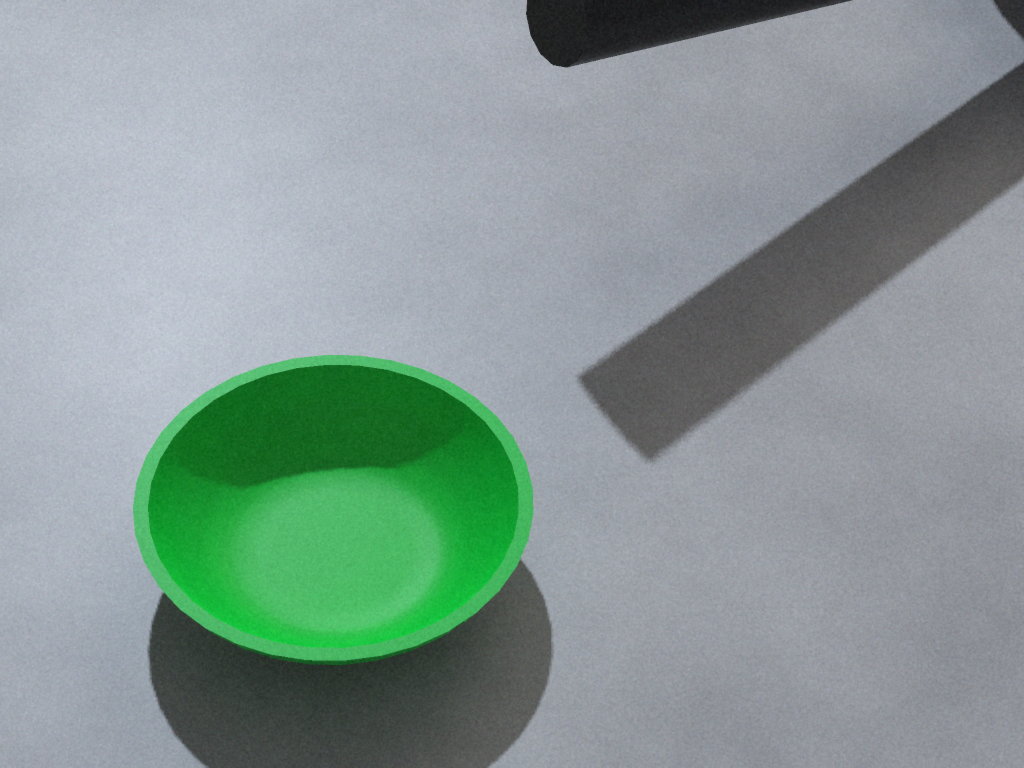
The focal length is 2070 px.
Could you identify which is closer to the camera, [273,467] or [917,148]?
[273,467]

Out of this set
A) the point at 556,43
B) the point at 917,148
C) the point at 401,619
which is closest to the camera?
the point at 401,619

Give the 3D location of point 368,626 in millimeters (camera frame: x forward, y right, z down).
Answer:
(419, -29, 49)

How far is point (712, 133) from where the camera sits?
0.54m

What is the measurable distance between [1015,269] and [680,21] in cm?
10.7

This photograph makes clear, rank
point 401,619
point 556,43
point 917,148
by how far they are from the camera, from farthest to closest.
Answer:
point 917,148, point 556,43, point 401,619

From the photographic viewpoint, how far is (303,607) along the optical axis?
42.2 cm

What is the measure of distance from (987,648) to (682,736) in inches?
2.70

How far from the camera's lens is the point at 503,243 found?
505 mm

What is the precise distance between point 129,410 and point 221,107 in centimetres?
10.8

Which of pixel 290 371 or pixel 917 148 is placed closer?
pixel 290 371

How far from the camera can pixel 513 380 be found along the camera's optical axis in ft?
1.55

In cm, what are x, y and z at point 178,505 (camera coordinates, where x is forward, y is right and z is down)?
(42.7, -6.9, 2.5)

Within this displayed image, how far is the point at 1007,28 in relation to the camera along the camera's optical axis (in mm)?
574

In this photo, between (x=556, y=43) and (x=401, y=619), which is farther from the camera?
(x=556, y=43)

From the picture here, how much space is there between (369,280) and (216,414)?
0.230ft

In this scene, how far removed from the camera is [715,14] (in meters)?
0.48

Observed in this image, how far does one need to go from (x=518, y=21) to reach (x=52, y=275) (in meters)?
0.15

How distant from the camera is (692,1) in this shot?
1.541ft

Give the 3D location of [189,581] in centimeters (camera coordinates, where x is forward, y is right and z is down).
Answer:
(41.4, -6.5, 4.0)

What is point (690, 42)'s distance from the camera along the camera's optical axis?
1.849ft

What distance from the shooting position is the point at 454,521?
0.44 meters
